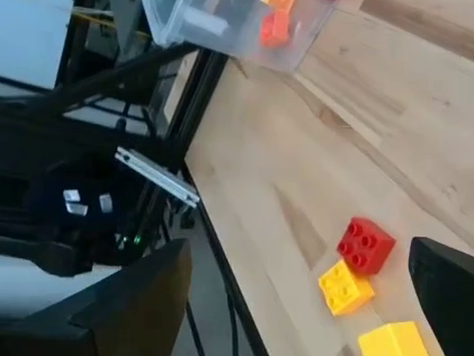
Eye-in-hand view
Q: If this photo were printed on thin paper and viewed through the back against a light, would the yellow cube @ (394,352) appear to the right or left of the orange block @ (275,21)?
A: left
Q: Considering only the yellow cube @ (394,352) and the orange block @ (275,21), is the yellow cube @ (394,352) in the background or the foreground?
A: the foreground
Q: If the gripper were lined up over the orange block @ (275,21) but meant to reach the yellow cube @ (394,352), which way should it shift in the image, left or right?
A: right
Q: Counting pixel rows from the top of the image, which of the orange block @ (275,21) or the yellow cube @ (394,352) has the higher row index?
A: the yellow cube
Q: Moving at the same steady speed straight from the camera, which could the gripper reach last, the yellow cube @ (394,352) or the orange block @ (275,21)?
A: the orange block
